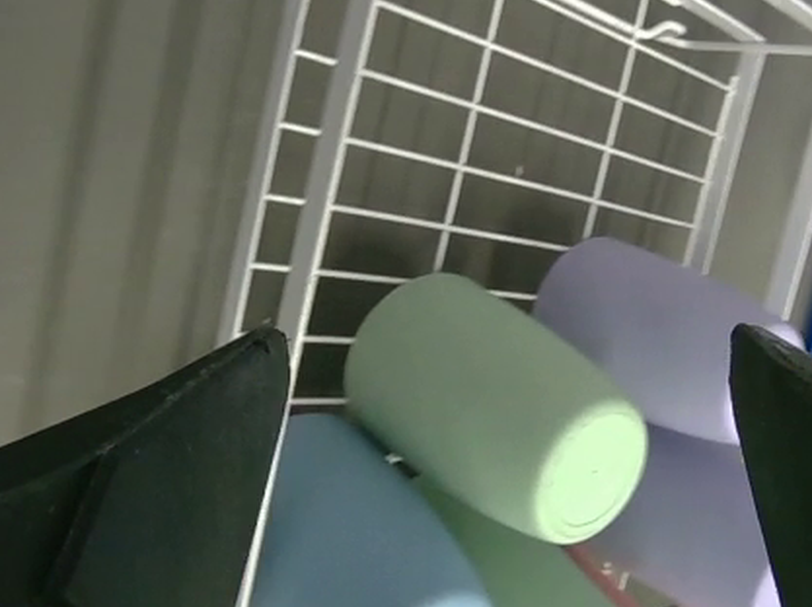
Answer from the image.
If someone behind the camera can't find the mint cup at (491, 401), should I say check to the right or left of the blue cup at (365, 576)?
right
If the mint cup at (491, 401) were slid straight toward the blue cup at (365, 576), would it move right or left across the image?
left
